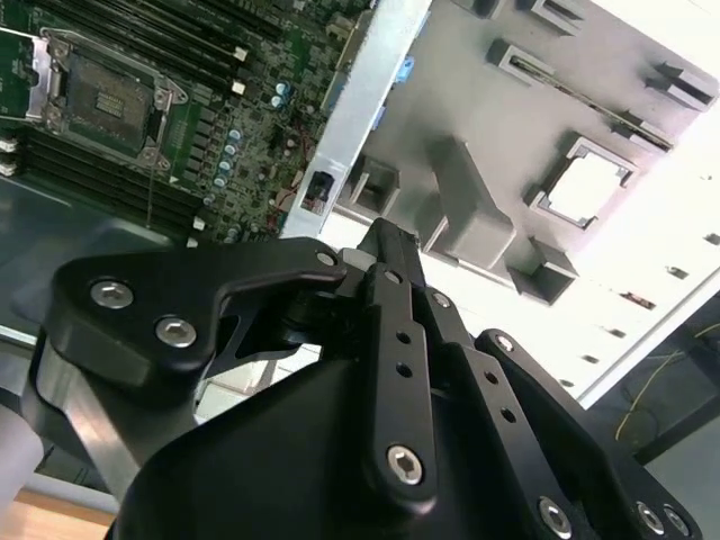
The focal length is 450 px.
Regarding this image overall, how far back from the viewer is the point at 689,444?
1646 millimetres

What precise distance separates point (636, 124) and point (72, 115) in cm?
40.8

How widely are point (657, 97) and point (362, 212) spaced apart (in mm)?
234

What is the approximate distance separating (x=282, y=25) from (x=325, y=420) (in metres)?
0.29

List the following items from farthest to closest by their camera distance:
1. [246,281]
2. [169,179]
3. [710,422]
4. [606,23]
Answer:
[710,422] → [169,179] → [606,23] → [246,281]

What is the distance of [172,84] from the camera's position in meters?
0.32

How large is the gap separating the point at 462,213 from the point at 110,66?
266 millimetres

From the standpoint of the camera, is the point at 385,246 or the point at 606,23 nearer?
the point at 385,246

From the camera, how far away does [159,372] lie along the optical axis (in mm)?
65

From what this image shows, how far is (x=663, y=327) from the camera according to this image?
434 mm

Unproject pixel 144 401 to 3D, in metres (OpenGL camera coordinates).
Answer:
(-0.033, -0.021, -0.068)

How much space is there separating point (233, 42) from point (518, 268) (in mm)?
293

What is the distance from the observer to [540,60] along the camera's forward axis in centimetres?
30.9

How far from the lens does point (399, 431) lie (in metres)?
0.07

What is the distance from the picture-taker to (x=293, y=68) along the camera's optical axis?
30.8 cm

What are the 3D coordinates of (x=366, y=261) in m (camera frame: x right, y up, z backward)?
(0.002, 0.002, -0.134)

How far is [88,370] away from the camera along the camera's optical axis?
0.224ft

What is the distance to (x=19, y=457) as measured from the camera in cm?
38.1

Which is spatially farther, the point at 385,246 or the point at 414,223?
the point at 414,223

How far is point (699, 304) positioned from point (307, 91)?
407 mm

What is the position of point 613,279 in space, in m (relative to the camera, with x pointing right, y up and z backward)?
(0.237, -0.011, -0.410)

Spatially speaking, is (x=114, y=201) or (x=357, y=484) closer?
(x=357, y=484)

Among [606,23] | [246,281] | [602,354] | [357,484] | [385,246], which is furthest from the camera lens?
[602,354]
